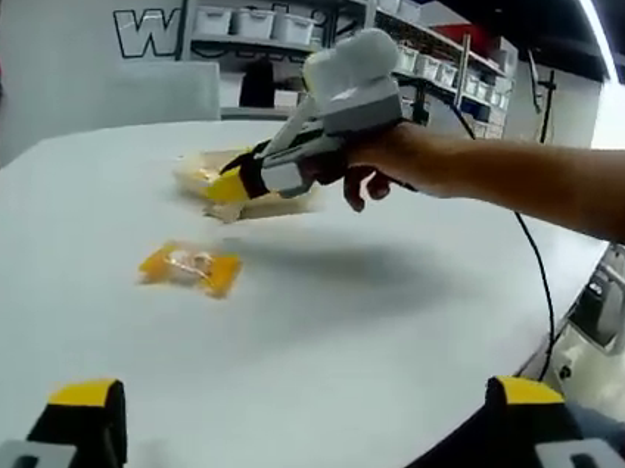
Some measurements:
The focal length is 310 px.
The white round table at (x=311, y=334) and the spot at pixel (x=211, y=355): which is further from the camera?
The white round table at (x=311, y=334).
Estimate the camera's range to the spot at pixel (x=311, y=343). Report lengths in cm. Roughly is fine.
Around 19cm.
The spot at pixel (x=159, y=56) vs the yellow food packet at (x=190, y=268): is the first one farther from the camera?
Yep.
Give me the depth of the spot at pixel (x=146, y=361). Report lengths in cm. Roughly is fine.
Around 15cm.
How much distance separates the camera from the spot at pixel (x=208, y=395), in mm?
Around 144mm.
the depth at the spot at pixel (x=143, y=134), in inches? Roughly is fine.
Around 31in.
